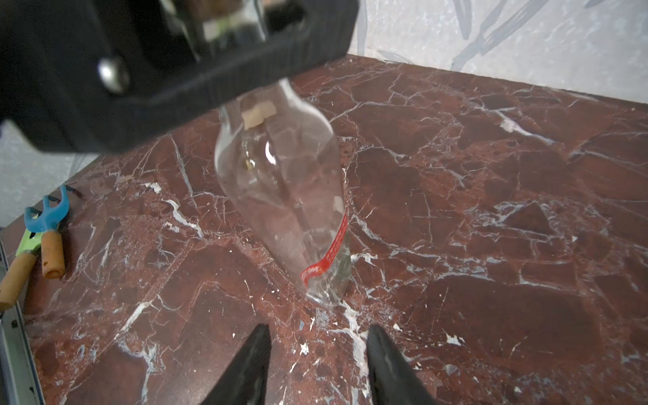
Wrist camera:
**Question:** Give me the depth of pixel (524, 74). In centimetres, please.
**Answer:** Depth: 37.5 cm.

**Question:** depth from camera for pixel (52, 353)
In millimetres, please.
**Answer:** Somewhere near 284 mm.

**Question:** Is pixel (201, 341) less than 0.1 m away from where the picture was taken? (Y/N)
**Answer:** N

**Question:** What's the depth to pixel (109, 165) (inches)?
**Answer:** Depth: 18.7 in.

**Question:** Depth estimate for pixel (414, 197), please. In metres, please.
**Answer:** About 0.299 m.

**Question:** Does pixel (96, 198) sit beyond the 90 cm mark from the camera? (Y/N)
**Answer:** N

